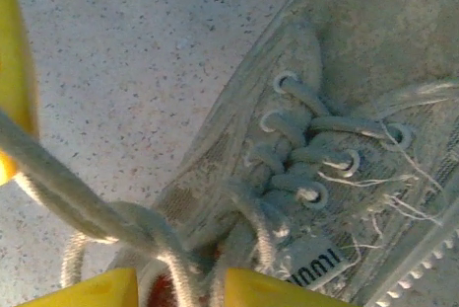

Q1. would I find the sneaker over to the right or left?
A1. Right.

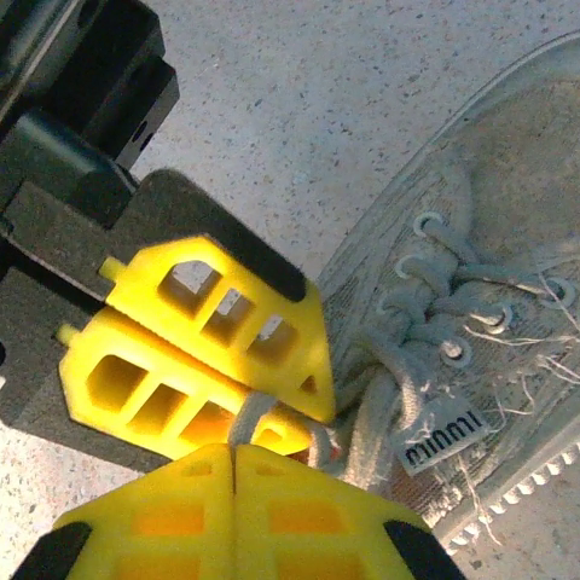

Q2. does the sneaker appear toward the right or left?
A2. Right.

